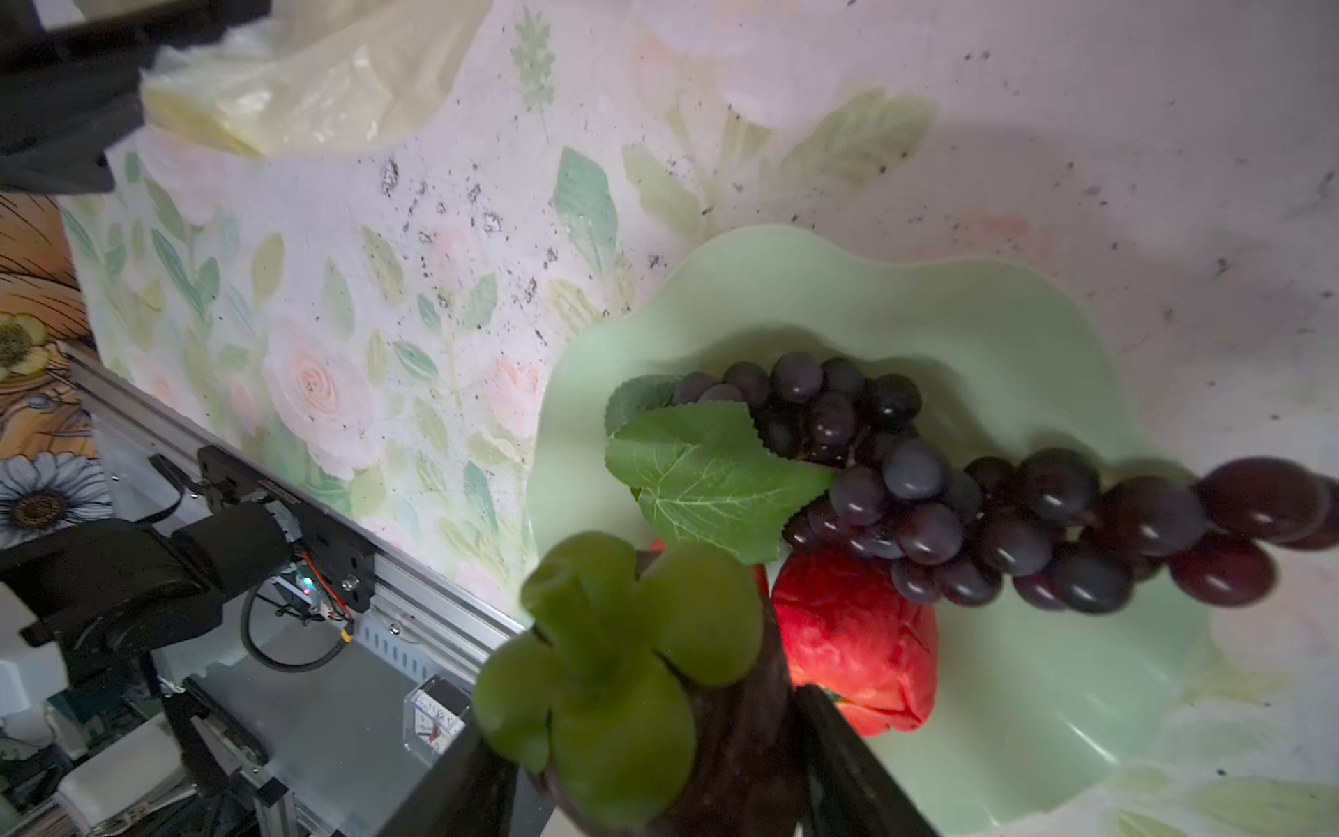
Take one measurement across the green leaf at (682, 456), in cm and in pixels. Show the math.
Real size: about 6.9 cm
Edge pixels: (627, 416), (782, 529)
Size in pixels = sqrt((782 - 627)^2 + (529 - 416)^2) = 192 px
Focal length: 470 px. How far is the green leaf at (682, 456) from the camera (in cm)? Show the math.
Distance from the camera = focal length * real size / size in pixels = 470 * 6.9 / 192 = 16.9 cm
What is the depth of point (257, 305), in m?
0.333
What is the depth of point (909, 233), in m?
0.176
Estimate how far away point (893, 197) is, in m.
0.174
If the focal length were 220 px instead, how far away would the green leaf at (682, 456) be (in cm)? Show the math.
Distance from the camera = focal length * real size / size in pixels = 220 * 6.9 / 192 = 7.9 cm
